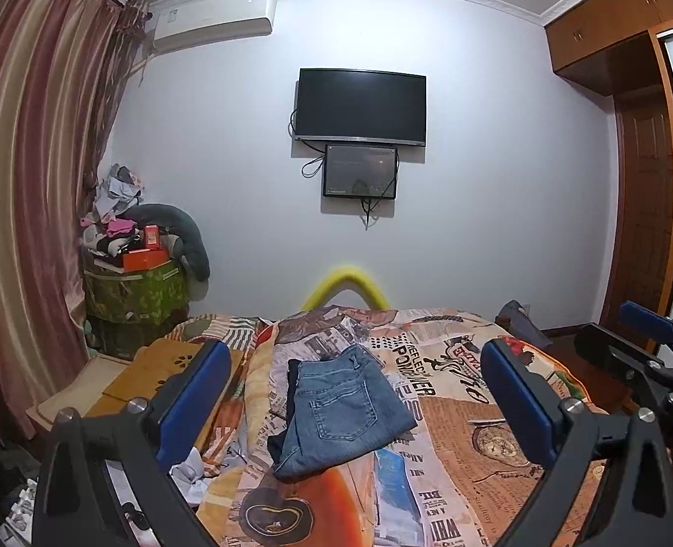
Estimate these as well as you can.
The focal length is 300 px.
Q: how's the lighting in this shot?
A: a bit dim, but clear enough
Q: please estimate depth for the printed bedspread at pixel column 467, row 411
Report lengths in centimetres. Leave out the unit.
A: 53
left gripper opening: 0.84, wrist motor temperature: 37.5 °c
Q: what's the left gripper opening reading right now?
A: the left gripper opening reads 0.84.
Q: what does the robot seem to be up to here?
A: folding clothes on a bed
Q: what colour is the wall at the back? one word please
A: white
